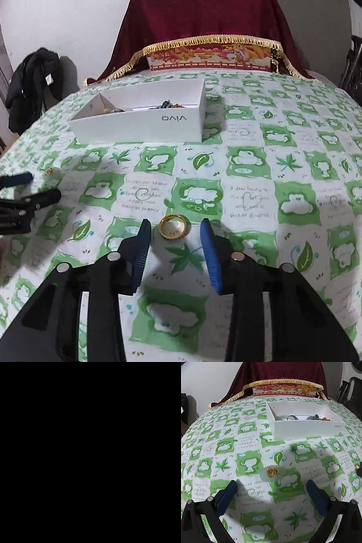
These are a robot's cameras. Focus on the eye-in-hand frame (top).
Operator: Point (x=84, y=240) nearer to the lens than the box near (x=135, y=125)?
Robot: yes
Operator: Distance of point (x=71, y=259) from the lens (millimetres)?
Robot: The camera sees point (x=71, y=259) at a depth of 115 millimetres.
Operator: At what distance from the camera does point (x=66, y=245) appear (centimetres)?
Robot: Point (x=66, y=245) is at a depth of 12.4 centimetres.
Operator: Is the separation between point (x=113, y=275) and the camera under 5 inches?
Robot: yes
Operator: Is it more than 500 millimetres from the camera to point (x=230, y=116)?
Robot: no
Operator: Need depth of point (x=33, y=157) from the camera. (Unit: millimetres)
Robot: Relative to the camera, point (x=33, y=157) sits at a depth of 236 millimetres.
